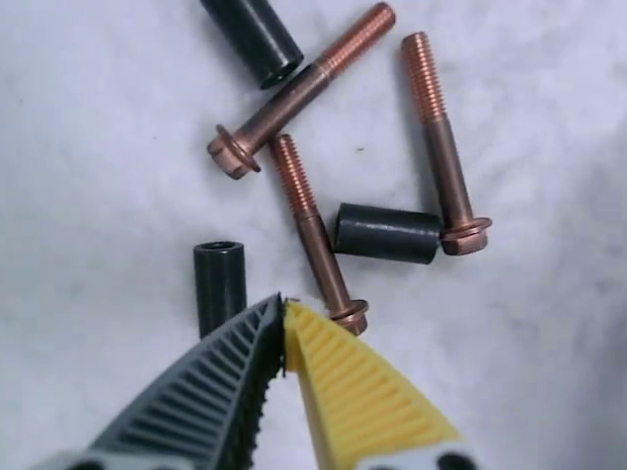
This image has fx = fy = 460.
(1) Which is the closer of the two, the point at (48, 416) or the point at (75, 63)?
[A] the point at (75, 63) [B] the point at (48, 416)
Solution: A
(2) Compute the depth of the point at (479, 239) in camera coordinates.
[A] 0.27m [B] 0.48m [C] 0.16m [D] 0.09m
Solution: C
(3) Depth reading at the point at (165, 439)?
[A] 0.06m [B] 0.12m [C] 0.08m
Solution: C
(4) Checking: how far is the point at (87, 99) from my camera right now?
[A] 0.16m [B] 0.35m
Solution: A
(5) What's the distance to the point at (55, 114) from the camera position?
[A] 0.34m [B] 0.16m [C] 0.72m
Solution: B
